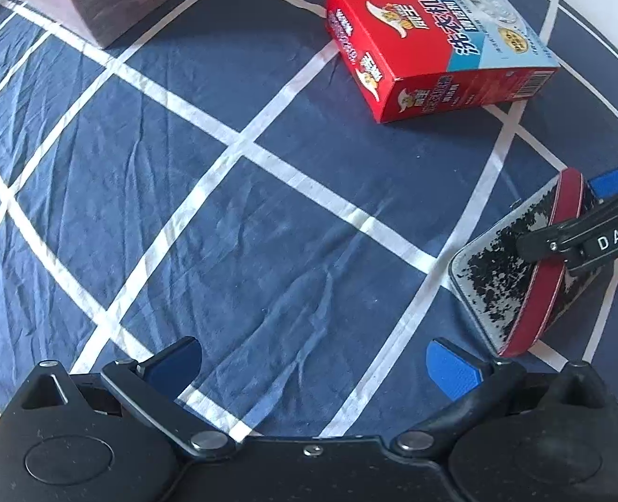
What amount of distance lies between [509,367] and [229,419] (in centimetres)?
16.4

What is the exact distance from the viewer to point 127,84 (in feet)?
0.76

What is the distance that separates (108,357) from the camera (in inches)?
7.58

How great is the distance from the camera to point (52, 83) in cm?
23.4

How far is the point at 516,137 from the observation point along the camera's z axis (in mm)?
234

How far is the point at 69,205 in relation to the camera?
0.693ft

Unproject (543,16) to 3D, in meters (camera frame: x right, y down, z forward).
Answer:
(0.281, -0.284, 0.275)

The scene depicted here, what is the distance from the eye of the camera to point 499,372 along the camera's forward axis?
82 millimetres

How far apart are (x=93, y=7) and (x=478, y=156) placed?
1.095 feet

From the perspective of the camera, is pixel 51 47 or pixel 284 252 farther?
pixel 51 47

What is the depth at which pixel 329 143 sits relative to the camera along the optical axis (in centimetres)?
22.6

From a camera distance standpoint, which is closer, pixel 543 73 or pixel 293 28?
pixel 543 73

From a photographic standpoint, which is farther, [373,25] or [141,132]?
[141,132]

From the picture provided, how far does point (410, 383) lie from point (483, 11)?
0.28 meters

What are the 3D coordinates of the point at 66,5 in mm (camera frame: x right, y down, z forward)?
(-205, -210, 184)

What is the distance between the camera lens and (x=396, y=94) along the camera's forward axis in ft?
0.65

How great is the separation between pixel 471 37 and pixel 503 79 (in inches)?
1.53

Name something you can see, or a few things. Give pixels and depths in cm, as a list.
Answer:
- navy cloth [162,207]: 21.3 cm
- red-and-blue box [439,42]: 18.8 cm
